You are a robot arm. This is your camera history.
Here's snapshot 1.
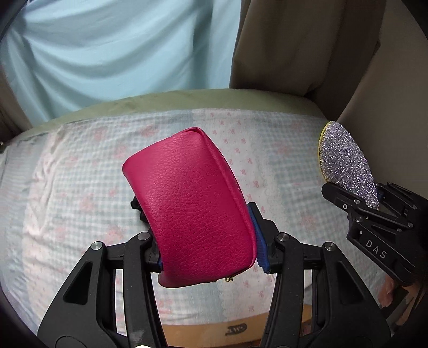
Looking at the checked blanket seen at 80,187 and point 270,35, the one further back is point 270,35.
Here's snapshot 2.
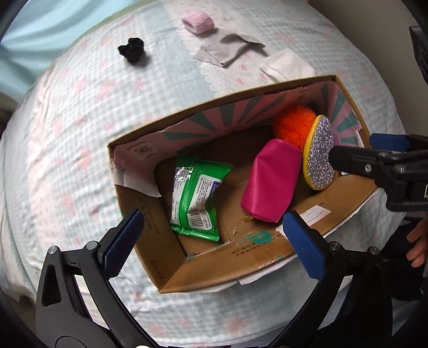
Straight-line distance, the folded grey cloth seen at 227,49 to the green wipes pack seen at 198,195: 29 cm.
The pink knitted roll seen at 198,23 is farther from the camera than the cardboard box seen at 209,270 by 11 cm.
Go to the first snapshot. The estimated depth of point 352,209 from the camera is 10 cm.
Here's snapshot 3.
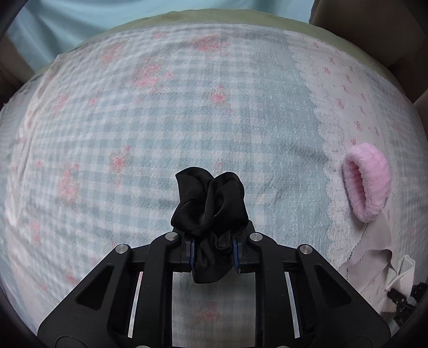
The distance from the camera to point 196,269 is 8 cm.
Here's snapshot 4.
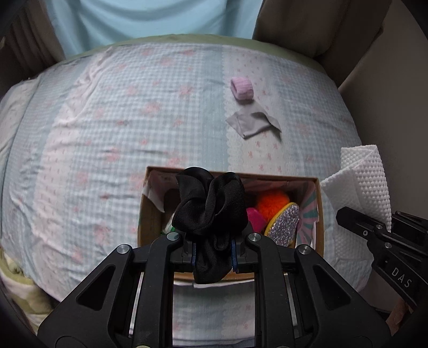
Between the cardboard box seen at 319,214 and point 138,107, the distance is 50 cm.
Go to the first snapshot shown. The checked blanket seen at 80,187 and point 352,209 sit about 51 cm from each other.
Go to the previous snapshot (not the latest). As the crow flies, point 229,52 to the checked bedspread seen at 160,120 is 13 cm.
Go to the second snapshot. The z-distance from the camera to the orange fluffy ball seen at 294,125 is 19 cm.
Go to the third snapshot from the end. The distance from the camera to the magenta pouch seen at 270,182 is 18 cm.
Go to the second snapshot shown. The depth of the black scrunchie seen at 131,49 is 25 cm.
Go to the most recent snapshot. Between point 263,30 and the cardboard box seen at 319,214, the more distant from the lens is point 263,30.
